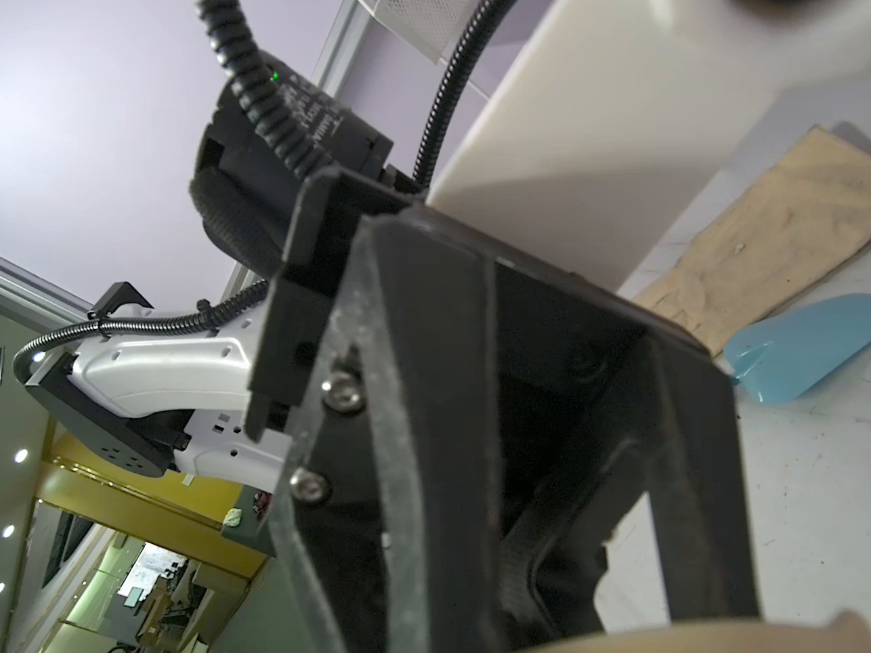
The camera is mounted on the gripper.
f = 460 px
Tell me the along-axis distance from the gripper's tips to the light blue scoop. ~0.220 m
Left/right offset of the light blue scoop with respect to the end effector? Right by 0.232 m
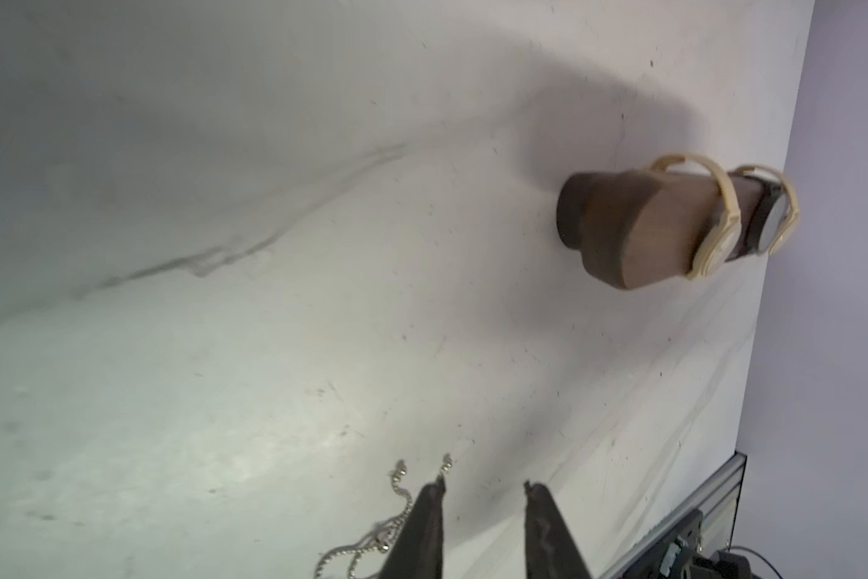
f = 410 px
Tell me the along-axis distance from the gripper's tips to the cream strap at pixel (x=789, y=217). ~0.222 m
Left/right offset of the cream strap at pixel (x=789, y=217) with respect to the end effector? Right by 0.218 m
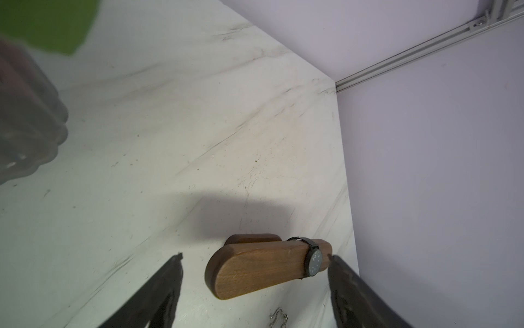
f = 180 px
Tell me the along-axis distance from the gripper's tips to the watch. ~0.133 m
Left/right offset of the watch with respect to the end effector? Right by 0.089 m
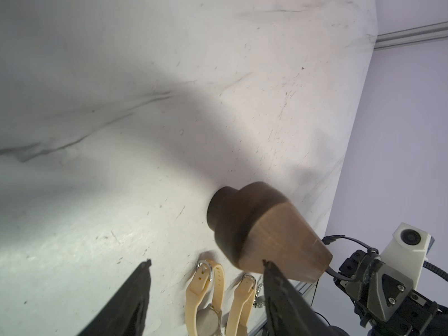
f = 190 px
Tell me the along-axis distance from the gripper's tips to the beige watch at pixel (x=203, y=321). ~0.052 m
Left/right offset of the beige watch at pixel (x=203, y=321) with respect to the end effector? Left by 0.006 m
